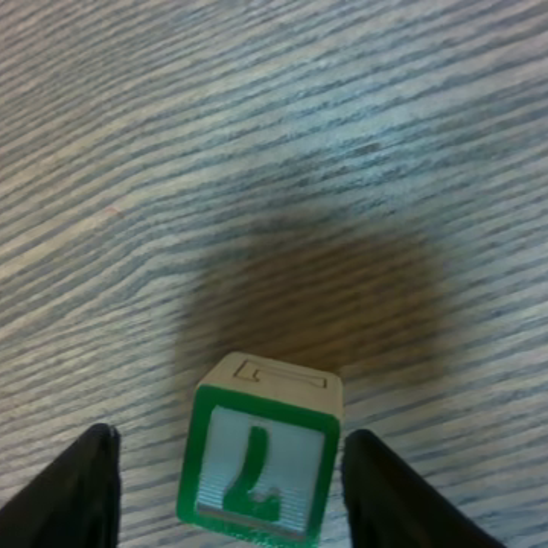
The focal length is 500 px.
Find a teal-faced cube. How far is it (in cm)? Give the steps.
Pixel: (264, 436)
Opposite edges: (189, 437), (332, 464)
Span in the image = √((332 - 189)² + (464 - 437)²) = 146 px
True span ≈ 2.8 cm
Depth = focal length · true span / span in the image = 500 · 2.8 / 146 = 9.6 cm
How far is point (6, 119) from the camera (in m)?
0.135
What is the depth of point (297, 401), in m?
0.098
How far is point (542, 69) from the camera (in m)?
0.110
